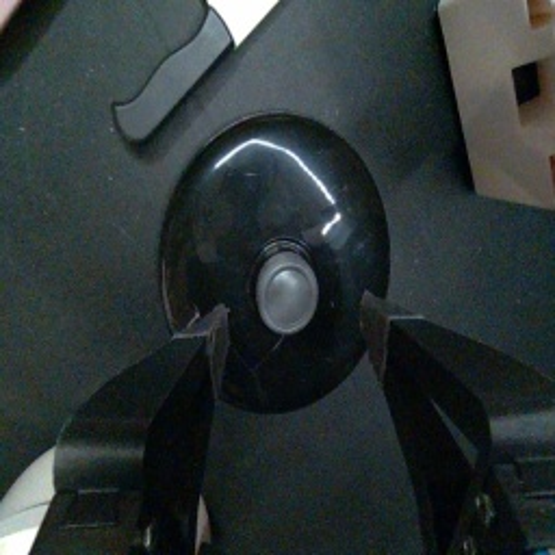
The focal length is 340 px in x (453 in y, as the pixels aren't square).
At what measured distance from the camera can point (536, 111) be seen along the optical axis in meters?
0.125

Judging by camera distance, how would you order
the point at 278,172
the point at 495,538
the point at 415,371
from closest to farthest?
the point at 495,538 < the point at 415,371 < the point at 278,172

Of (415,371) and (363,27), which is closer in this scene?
(415,371)

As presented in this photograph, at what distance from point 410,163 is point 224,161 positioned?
91mm

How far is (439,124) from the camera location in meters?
0.164

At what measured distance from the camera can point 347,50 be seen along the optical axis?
151mm

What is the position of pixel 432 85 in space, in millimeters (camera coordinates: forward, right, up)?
(160, 73, 68)

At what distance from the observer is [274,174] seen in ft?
0.457

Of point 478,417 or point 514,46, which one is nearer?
point 478,417

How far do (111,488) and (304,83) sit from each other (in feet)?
0.442

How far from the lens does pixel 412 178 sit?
0.167 meters

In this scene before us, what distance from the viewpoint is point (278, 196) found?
5.51 inches

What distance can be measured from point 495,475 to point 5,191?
18.5 centimetres

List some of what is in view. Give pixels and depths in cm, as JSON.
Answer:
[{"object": "pot lid", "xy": [278, 235], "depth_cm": 14.1}]

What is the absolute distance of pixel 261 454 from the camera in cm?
19.1

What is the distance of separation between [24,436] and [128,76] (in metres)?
0.137

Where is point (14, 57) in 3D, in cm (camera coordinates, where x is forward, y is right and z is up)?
(13.3, -10.4, 6.4)

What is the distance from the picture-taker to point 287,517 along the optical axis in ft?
0.664
